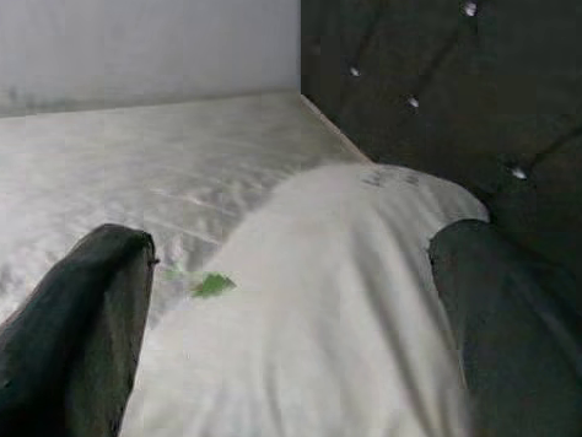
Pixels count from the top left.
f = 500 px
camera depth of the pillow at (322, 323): 44.1 cm
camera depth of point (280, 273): 49.6 cm
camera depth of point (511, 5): 61.2 cm
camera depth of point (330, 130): 119.3 cm
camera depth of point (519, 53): 61.2 cm
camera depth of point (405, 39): 85.3 cm
